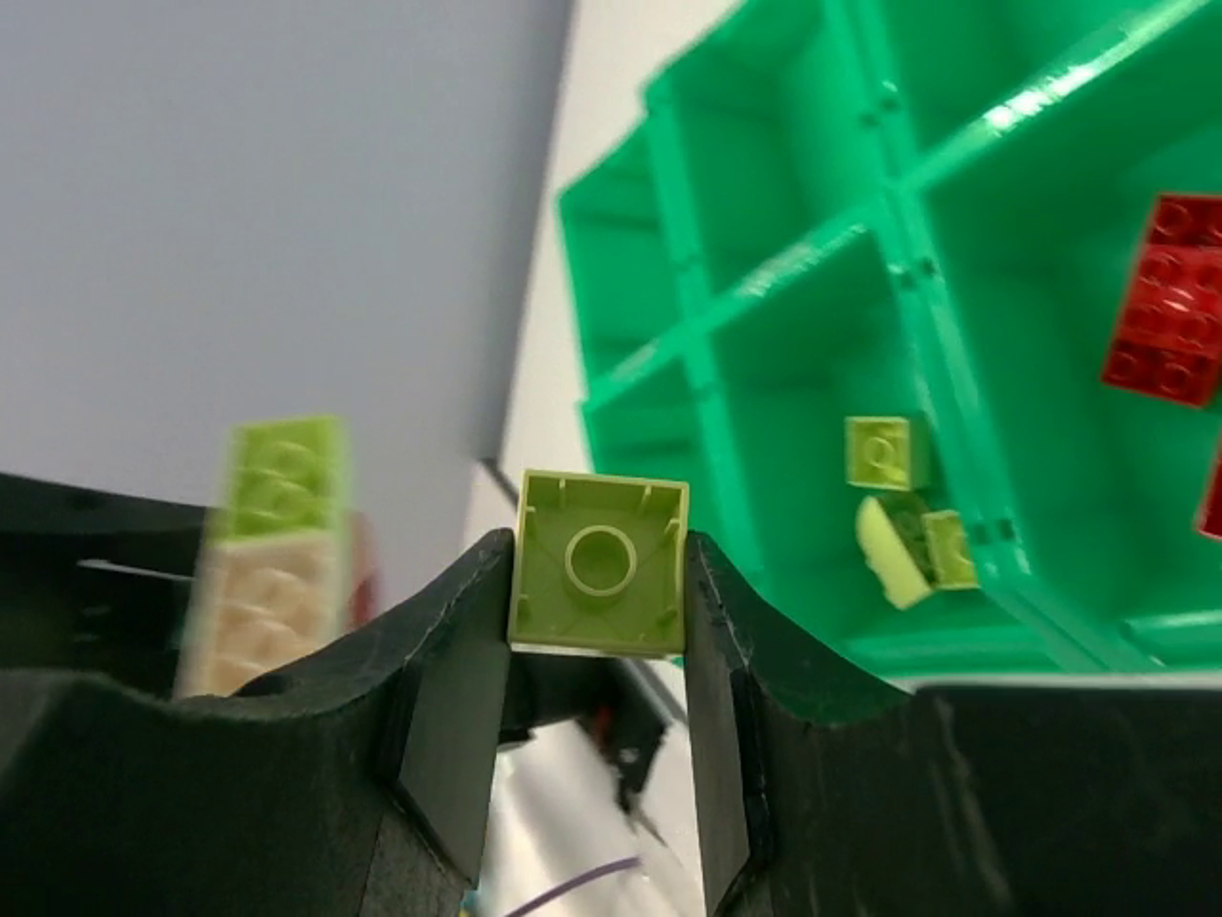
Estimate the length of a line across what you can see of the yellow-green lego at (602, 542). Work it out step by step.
True size: about 3.3 cm
Edge pixels: (594, 654), (607, 475)
Size in pixels = sqrt((607 - 594)^2 + (654 - 475)^2) = 179 px
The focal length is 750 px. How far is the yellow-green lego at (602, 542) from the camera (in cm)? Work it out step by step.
Depth = focal length * true size / size in pixels = 750 * 3.3 / 179 = 13.8 cm
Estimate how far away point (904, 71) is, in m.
0.26
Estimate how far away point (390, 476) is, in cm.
78.8
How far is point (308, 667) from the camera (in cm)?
8.1
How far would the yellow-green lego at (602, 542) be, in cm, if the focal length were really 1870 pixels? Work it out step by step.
Depth = focal length * true size / size in pixels = 1870 * 3.3 / 179 = 34.5 cm
